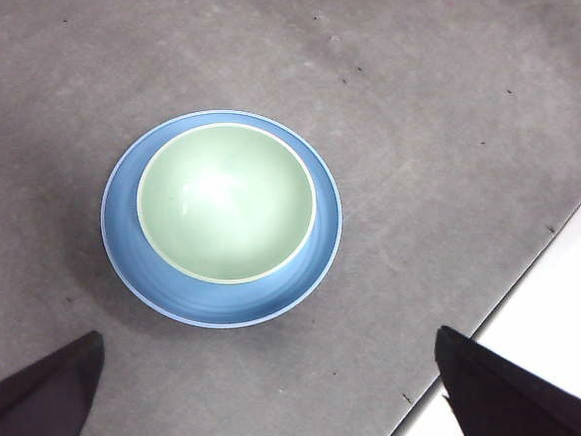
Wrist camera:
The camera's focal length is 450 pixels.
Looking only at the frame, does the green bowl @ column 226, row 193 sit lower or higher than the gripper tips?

Higher.

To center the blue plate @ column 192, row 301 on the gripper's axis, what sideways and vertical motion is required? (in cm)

Left 6.5cm, then down 10.8cm.

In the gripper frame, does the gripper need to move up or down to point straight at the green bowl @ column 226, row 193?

Down.

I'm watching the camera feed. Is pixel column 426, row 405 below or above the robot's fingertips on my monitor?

Below.

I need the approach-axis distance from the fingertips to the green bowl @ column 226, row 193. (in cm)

Roughly 28.6cm.

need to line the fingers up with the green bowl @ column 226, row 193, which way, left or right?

Left.

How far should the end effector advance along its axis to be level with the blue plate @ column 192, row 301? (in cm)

Roughly 21.5cm.

